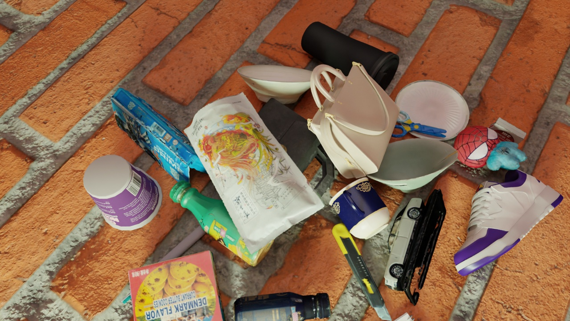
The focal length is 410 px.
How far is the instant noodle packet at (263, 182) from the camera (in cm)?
71.0
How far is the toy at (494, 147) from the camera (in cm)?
79.2
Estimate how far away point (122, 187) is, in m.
0.702
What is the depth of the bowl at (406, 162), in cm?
77.9
